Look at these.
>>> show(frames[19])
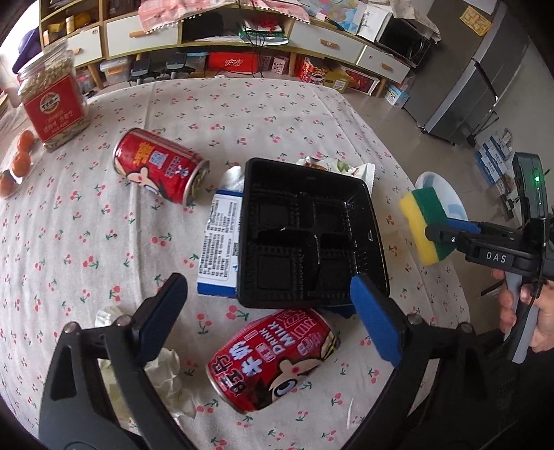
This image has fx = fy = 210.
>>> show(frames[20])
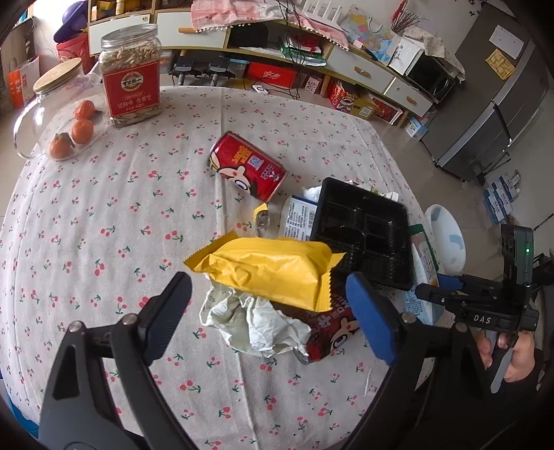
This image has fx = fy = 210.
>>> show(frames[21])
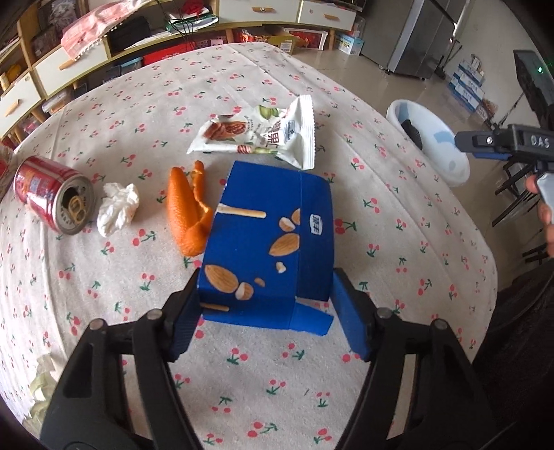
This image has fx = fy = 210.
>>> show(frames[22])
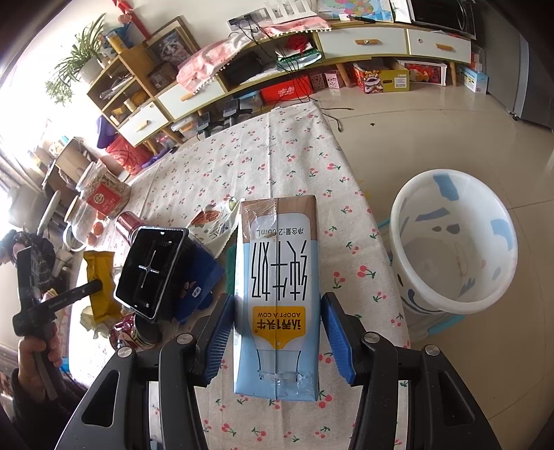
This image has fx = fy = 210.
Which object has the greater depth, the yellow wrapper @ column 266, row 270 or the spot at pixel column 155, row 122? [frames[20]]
The spot at pixel column 155, row 122.

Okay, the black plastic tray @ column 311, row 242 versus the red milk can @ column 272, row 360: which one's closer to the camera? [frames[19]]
The red milk can.

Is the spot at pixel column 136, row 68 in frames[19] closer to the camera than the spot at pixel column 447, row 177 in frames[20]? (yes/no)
Yes.

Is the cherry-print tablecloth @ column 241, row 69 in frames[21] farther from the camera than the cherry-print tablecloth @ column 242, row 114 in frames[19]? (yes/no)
No.

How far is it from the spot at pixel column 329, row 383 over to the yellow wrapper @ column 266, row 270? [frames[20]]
155 millimeters.

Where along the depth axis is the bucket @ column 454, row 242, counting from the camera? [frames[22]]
292 millimeters.

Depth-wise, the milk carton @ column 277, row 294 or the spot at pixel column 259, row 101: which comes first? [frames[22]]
The milk carton @ column 277, row 294.

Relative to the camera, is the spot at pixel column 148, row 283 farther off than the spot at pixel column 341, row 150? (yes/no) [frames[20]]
No.

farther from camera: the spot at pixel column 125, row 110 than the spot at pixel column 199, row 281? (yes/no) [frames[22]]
Yes.

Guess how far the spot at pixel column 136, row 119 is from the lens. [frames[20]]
255 millimeters.

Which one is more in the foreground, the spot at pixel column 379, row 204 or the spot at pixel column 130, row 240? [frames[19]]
The spot at pixel column 130, row 240.

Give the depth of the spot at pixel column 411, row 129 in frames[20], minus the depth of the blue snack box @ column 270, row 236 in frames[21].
1257 millimeters.

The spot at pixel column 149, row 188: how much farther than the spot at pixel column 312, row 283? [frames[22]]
307 millimeters.

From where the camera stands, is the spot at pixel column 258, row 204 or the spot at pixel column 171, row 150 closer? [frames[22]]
The spot at pixel column 258, row 204.

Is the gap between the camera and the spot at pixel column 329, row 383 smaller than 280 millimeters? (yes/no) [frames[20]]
Yes.

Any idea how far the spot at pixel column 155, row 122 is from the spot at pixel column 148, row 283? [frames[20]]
237 millimeters.

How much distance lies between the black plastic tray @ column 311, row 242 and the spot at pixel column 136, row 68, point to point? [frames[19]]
1094 millimeters.

